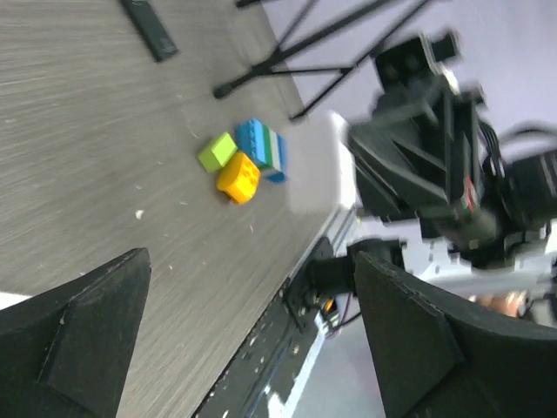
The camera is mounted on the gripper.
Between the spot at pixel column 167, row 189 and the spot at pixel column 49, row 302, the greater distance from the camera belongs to the spot at pixel column 167, row 189.
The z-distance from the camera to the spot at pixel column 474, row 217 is 11.4 in.
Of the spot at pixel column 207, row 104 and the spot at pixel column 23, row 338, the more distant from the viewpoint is the spot at pixel column 207, row 104.
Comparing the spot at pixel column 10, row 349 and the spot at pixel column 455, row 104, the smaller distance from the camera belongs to the spot at pixel column 10, row 349.
